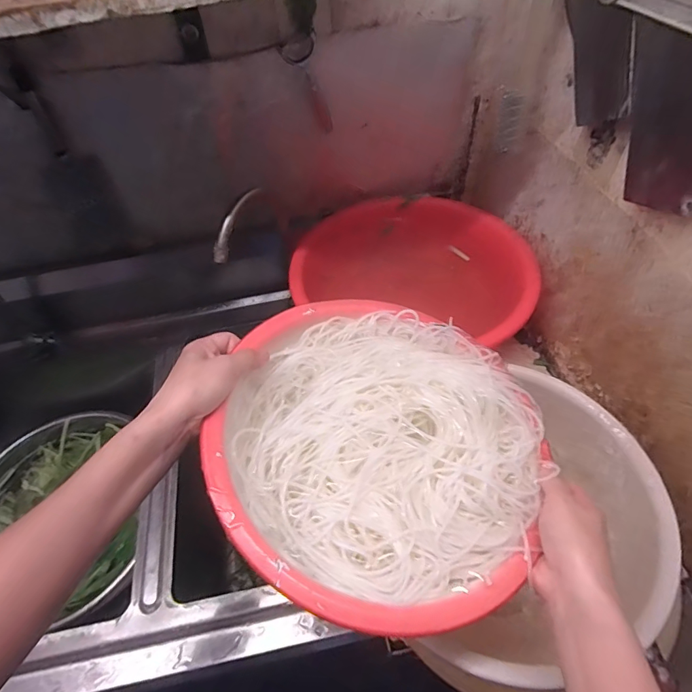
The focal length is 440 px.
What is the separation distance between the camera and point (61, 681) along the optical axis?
1.644ft

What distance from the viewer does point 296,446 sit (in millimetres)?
407

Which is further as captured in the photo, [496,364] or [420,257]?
[420,257]

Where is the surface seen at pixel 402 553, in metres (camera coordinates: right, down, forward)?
(0.043, 0.159, 0.345)

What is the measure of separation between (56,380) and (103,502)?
0.678 m

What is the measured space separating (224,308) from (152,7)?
23.25 inches

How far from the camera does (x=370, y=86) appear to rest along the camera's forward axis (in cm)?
67.7

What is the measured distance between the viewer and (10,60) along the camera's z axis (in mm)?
514

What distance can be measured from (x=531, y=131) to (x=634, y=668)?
2.040 ft

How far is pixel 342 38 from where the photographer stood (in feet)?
2.018

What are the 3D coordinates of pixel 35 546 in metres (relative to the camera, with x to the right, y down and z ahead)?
(-0.213, 0.137, 0.303)

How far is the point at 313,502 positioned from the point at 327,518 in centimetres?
1.8

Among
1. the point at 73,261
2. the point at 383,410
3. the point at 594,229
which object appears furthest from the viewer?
the point at 73,261

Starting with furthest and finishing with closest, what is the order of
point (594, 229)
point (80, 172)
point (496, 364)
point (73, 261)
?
point (73, 261), point (80, 172), point (594, 229), point (496, 364)

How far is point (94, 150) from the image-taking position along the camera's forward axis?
66.7 centimetres

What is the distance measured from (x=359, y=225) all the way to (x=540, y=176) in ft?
0.995

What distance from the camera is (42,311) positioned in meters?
0.804

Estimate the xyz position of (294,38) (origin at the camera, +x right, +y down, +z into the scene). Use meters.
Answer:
(-0.070, -0.420, 0.592)

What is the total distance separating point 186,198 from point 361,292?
347 millimetres

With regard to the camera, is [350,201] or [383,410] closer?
[383,410]

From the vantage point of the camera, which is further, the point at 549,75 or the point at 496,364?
the point at 549,75

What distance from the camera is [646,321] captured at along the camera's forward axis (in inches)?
19.94

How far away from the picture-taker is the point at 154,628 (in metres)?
0.533
